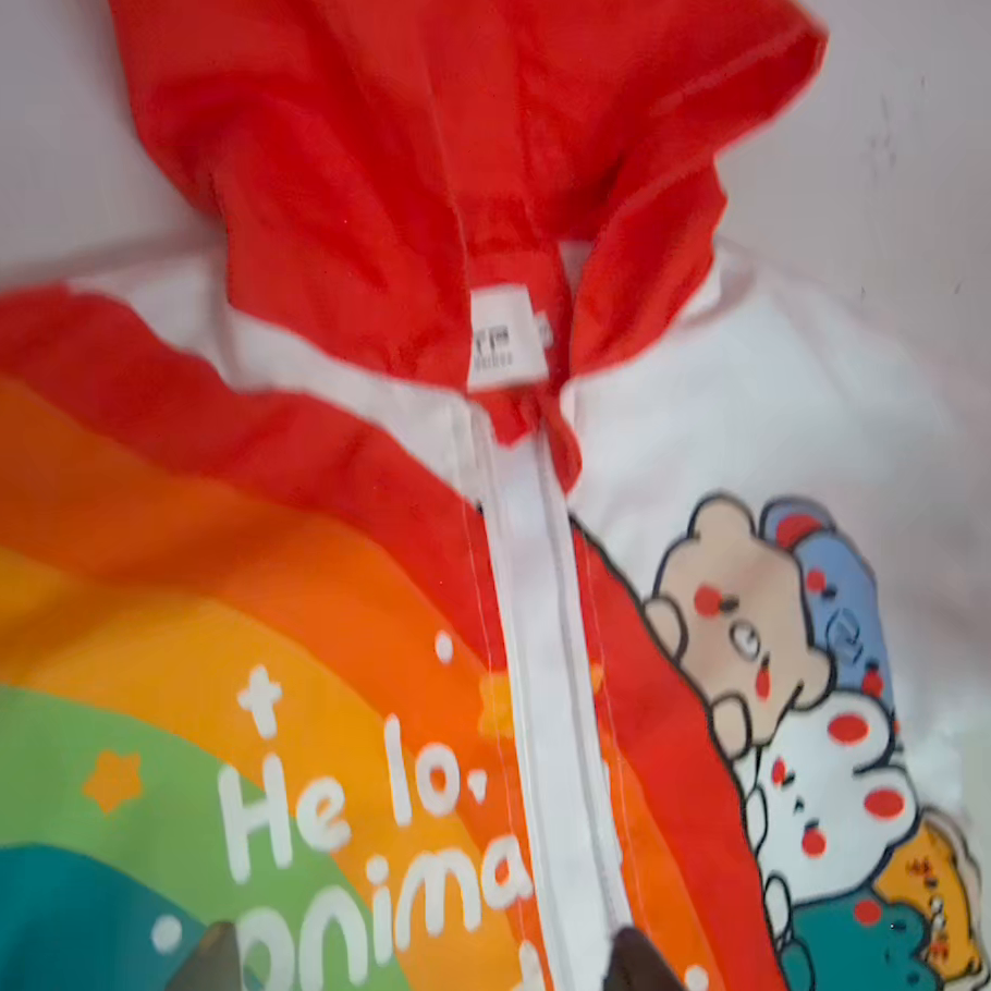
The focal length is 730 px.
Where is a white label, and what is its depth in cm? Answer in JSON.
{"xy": [506, 326], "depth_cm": 25.7}
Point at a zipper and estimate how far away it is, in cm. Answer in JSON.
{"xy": [564, 779], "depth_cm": 25.0}
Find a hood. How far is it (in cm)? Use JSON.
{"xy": [412, 158], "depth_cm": 22.4}
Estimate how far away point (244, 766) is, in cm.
20.8
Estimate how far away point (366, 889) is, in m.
0.22
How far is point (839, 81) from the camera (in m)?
0.35
